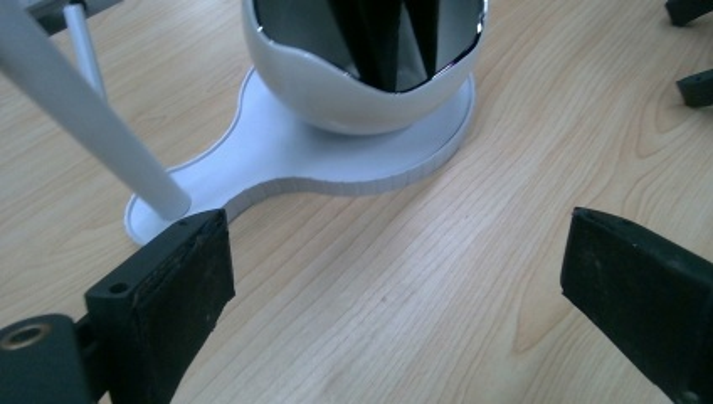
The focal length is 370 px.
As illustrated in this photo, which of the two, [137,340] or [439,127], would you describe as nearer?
[137,340]

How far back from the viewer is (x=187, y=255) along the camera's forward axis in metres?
0.075

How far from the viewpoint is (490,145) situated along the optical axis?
244 mm

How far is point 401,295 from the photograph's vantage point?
195 millimetres

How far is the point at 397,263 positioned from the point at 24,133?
302 mm

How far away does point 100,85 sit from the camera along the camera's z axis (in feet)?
0.550

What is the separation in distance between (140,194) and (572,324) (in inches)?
9.13

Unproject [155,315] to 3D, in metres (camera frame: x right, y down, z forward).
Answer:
(-0.035, 0.020, 0.064)

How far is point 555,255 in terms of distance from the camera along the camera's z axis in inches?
7.89

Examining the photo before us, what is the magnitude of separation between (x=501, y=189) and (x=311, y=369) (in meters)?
0.151

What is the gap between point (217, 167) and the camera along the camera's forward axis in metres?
0.233

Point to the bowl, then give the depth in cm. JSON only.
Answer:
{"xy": [362, 83], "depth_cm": 17.0}

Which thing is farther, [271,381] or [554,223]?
[554,223]

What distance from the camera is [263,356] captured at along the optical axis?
0.183m

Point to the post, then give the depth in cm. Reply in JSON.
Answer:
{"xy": [93, 118], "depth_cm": 15.2}

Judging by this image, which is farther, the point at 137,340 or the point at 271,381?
the point at 271,381

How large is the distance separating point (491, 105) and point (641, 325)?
0.714 feet

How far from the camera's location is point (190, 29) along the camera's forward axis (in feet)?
1.115

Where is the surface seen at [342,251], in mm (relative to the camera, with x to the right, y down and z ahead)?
(-8, 28, 210)
